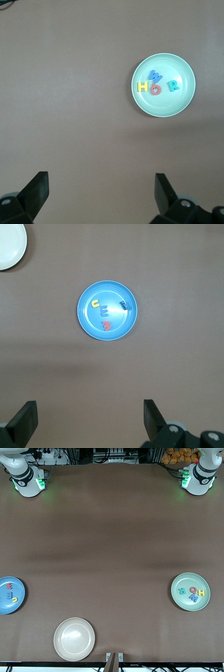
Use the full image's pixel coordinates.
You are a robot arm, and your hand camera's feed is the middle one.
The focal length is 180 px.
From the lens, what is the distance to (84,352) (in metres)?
0.62

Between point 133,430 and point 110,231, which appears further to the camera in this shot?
point 133,430

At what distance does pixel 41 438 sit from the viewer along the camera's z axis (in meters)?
0.64

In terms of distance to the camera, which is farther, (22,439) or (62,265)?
(62,265)

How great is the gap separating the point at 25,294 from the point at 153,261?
17.65 inches

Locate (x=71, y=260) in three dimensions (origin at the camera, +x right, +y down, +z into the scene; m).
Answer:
(-0.136, -0.254, 0.598)

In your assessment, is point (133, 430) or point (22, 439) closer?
point (22, 439)

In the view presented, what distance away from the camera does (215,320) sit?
63.9cm

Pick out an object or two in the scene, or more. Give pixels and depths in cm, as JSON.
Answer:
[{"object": "blue plate", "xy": [118, 322], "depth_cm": 61.8}]

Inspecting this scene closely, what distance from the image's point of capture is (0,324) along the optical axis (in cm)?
60.0

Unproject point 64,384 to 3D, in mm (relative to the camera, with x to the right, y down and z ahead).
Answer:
(-167, 172, 627)

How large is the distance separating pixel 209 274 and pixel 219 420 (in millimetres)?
520

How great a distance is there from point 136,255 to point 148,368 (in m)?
0.39

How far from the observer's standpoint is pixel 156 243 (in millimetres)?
610

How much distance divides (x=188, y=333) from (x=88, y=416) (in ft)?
1.50

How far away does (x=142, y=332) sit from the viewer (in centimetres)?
62.9

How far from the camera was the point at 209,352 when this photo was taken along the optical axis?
2.121 ft

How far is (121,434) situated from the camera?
0.65m
